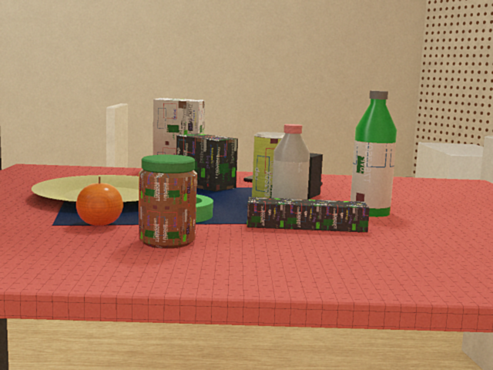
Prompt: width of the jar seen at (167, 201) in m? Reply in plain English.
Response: 0.073 m wide.

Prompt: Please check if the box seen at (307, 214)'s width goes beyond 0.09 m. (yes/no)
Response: no

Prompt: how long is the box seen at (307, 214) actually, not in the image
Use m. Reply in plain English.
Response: Around 0.178 m, longest side.

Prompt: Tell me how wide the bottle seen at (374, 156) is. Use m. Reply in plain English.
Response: Somewhere near 0.067 m.

